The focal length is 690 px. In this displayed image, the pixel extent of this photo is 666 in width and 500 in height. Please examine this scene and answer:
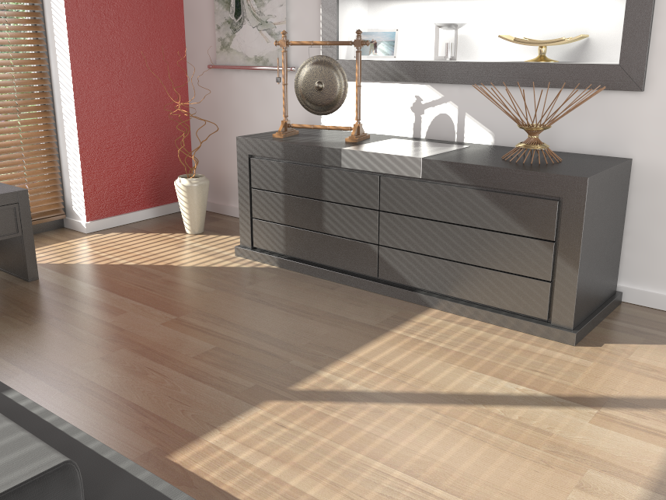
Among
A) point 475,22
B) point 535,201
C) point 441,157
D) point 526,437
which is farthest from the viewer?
point 475,22

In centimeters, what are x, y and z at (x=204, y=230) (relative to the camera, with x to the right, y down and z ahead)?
(-74, -11, 398)

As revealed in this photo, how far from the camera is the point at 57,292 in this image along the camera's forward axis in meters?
2.99

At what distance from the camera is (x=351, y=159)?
293 cm

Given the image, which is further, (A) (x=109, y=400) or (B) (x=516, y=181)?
(B) (x=516, y=181)

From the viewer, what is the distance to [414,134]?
336 centimetres

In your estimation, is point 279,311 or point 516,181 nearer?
point 516,181

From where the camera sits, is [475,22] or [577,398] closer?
[577,398]

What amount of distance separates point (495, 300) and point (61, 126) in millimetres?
2623

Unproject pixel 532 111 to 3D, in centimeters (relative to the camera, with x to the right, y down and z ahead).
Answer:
(86, -60, 297)

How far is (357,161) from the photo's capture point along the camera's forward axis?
292 centimetres

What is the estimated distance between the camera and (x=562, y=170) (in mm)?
2455

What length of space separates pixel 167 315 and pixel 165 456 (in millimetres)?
995

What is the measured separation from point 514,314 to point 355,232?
0.77m

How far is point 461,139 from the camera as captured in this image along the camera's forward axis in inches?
127

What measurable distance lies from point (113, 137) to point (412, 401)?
2.63 meters

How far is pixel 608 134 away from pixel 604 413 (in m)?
1.25

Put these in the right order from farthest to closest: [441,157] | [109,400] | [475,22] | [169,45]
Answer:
1. [169,45]
2. [475,22]
3. [441,157]
4. [109,400]

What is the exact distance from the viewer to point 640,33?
262 centimetres

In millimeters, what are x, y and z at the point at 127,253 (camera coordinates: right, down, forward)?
(-1058, 20, 3540)

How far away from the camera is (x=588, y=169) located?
8.15 feet

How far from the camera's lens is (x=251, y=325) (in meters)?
2.65

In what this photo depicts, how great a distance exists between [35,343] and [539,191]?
1.89 metres
